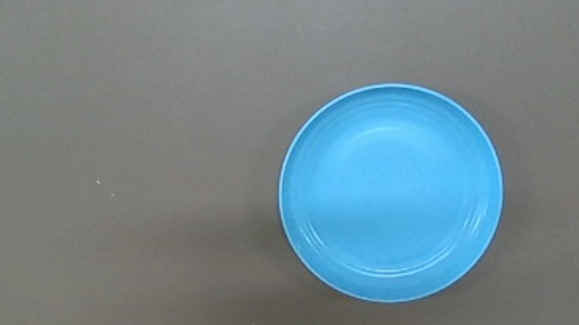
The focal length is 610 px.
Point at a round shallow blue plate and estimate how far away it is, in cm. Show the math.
Location: (391, 195)
Edges: (312, 272), (469, 115)
Size in pixels = √((469 − 312)² + (272 − 115)²) = 222 px
Real size ≈ 19.6 cm
Distance from the camera = focal length × real size ÷ size in pixels = 610 × 19.6 ÷ 222 = 53.9 cm
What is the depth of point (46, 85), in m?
0.561
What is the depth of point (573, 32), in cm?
53.0
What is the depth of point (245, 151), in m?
0.563
